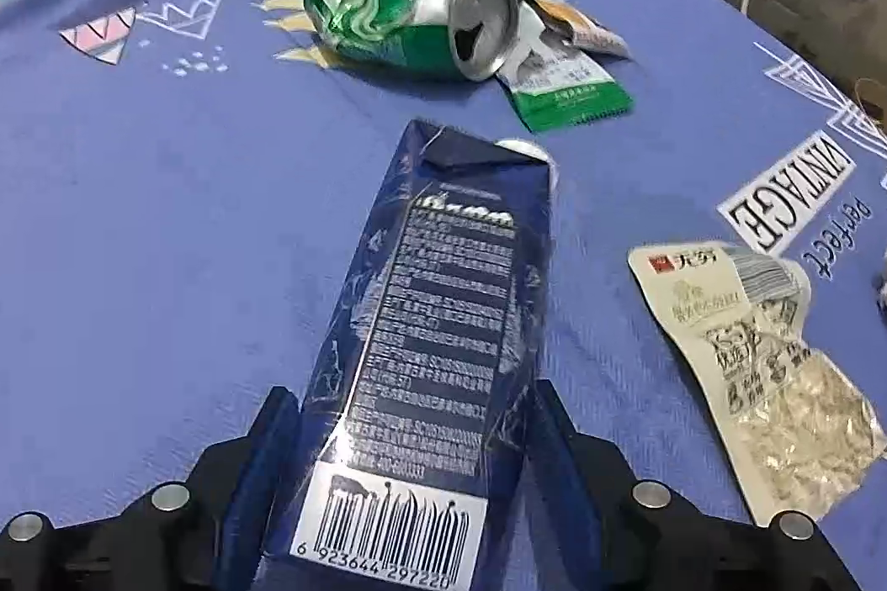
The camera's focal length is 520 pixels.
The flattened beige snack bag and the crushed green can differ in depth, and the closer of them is the flattened beige snack bag.
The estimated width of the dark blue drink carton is 47 mm.
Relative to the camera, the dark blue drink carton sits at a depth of 112 mm.
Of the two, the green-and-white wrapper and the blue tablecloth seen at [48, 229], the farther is the green-and-white wrapper.
